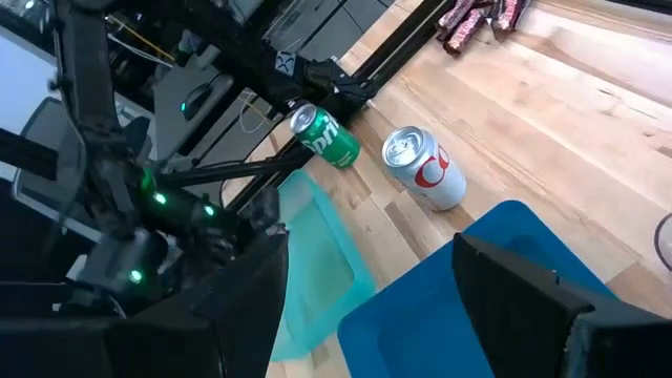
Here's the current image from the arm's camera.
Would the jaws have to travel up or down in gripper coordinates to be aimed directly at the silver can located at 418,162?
down
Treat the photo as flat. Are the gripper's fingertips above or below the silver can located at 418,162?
below
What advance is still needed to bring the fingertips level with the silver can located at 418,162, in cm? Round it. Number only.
27
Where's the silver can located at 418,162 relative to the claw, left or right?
right
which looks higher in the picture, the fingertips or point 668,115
point 668,115
